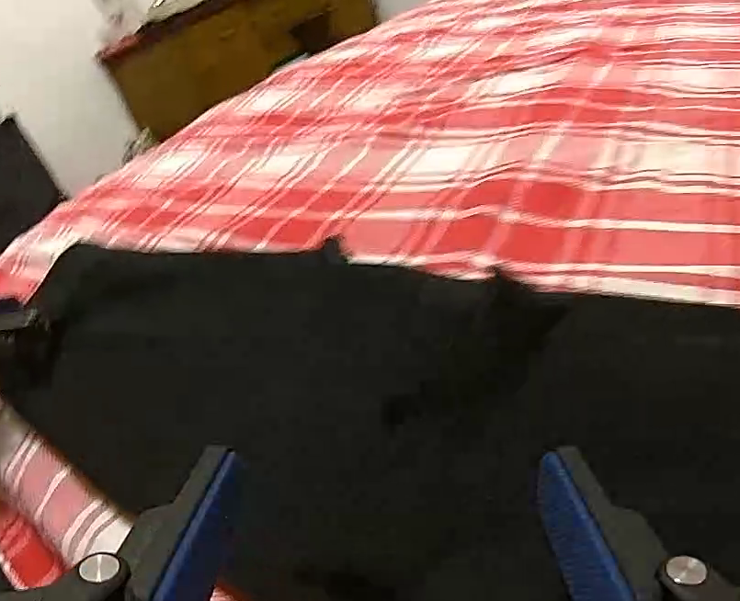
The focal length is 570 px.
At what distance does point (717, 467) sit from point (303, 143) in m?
0.416

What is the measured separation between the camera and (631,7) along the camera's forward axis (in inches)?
23.49

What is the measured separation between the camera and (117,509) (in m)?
0.205

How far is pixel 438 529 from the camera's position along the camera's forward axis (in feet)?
0.471

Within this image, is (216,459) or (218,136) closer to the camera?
(216,459)

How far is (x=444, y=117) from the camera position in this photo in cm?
41.8

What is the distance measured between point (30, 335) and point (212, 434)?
0.521 feet

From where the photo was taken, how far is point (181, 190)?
18.16 inches

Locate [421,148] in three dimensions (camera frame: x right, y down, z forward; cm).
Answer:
(3.5, -10.4, 37.7)

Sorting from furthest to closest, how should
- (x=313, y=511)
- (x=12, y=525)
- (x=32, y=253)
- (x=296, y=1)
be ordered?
(x=296, y=1), (x=32, y=253), (x=12, y=525), (x=313, y=511)

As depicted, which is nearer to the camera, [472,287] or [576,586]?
[576,586]

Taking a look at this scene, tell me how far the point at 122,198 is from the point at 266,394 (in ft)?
1.196

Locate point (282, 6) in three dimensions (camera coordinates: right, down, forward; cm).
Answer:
(-34.3, -113.6, 196.1)

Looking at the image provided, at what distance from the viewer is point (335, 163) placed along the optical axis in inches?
16.08

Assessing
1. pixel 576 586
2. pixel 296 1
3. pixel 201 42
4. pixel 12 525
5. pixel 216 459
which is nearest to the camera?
pixel 576 586

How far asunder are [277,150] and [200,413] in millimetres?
310

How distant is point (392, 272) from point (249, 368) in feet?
0.237

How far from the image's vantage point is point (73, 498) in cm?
22.2

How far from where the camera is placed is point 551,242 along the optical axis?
9.39 inches

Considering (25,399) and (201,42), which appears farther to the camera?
(201,42)

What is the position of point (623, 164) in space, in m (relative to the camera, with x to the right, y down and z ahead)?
(0.134, -0.073, 0.273)

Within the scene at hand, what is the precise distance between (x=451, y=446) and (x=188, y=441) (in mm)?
107

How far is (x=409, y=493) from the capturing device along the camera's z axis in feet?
0.514
